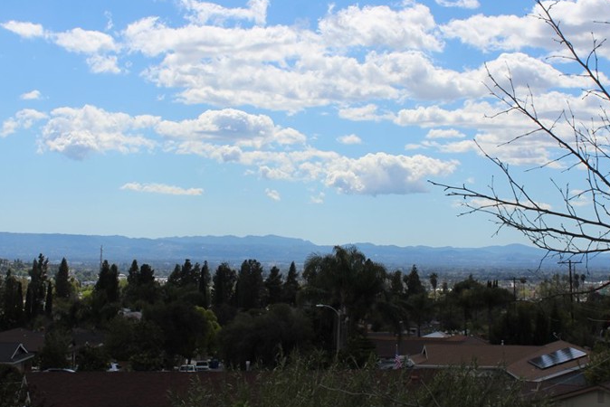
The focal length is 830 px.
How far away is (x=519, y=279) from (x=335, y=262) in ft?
135

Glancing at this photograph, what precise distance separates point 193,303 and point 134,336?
54.1ft

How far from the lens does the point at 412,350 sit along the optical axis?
6020 centimetres

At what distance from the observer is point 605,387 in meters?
22.0

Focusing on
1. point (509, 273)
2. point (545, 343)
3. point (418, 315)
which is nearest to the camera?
point (509, 273)

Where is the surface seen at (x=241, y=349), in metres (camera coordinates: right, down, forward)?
(-3.62, 8.26, 47.72)

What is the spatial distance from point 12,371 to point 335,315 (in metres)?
28.9

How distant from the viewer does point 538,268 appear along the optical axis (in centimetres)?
344

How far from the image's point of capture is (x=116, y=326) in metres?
52.2

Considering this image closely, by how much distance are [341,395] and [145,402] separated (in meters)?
14.2

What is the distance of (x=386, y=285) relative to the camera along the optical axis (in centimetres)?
4678

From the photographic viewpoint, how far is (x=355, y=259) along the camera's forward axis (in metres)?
45.0

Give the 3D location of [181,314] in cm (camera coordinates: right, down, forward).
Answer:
(-834, 747, 5674)

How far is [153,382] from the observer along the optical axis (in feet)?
87.6

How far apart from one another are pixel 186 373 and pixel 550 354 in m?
20.2

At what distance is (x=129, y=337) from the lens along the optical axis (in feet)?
169

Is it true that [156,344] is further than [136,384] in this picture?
Yes

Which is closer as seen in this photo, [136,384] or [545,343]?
[136,384]

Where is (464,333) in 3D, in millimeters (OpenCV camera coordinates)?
(14623, 11867, 77117)

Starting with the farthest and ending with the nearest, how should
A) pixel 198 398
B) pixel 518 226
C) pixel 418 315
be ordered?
pixel 418 315 > pixel 198 398 > pixel 518 226

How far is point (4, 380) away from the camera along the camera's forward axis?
1612 cm

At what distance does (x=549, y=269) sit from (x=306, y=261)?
42.8 m

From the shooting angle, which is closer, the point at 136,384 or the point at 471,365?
the point at 471,365
